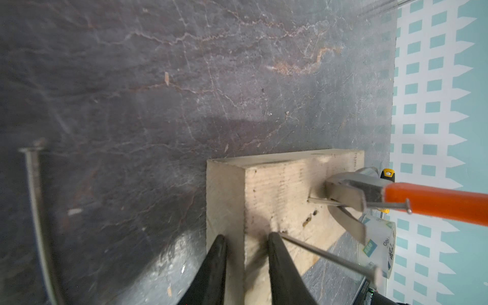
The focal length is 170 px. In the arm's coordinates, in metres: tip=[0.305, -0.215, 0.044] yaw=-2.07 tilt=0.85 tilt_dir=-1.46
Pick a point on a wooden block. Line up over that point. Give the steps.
Wooden block: at (260, 188)
Where the gripper would land: (246, 244)
Error right in the image ≈ 0.001 m
Error up in the image ≈ 0.030 m
Image right, in the arm's axes = (cos(yaw), sin(yaw)) = (cos(-2.07), sin(-2.07)) = (-0.479, -0.878)
Image up, in the arm's axes = (-sin(yaw), cos(yaw)) = (0.878, -0.479)
Move = error right · image right + error up · image up = 0.001 · (-0.479, -0.878) + 0.030 · (0.878, -0.479) = (0.026, -0.015) m
Target = tip + move = (0.305, -0.215) + (0.026, -0.015) = (0.331, -0.230) m
Length of the move = √(0.026² + (-0.015)²) = 0.030 m
Lined up to begin with (within 0.02 m)? 0.030 ≥ 0.02, so no
